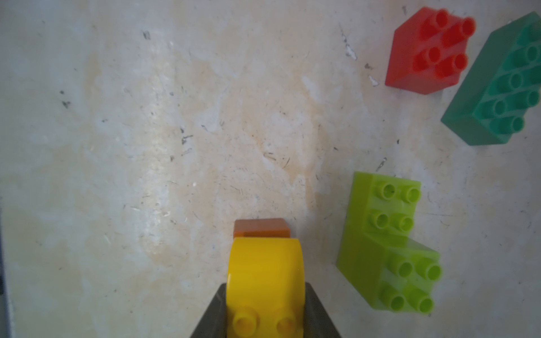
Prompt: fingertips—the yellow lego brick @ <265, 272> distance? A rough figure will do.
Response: 1in

